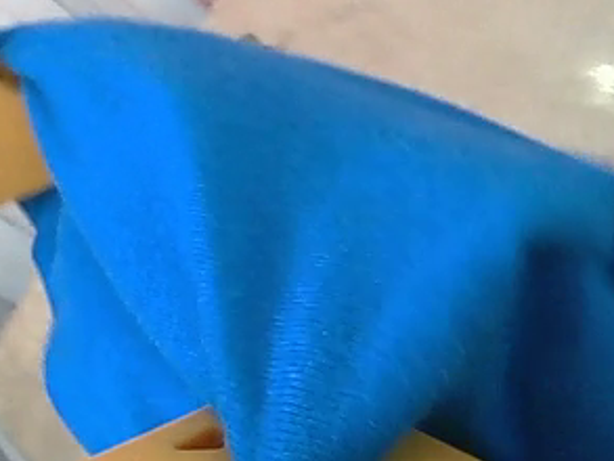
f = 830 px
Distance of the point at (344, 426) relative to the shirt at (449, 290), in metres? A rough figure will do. ~0.02 m
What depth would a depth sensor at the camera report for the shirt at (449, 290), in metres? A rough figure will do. ~0.08 m
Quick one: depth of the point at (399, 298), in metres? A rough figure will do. ~0.08 m
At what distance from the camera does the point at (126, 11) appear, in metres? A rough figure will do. ~0.86 m
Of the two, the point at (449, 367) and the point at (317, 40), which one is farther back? The point at (317, 40)
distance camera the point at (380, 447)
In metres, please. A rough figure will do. ~0.07 m
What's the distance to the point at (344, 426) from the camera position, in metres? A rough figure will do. ~0.07 m
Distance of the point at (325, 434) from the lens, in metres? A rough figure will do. ~0.07 m
